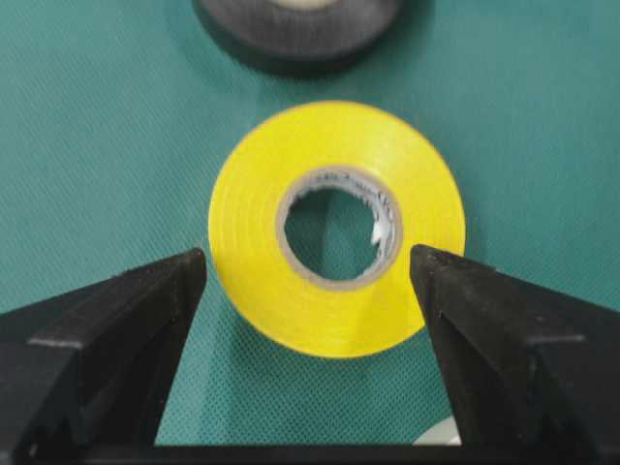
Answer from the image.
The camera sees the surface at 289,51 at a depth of 0.18 m.
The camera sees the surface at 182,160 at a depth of 0.19 m.
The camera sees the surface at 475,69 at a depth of 0.21 m.
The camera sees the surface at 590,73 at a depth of 0.22 m.
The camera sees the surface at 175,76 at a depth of 0.20 m.
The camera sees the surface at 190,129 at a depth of 0.19 m.
